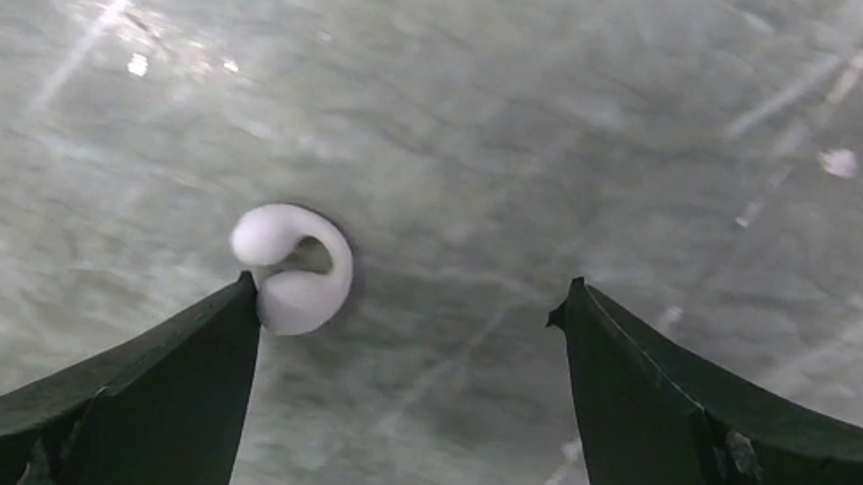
Quick one: fingertip distance to the white earbud?
a) 6 millimeters
b) 49 millimeters
c) 24 millimeters
d) 12 millimeters

c)

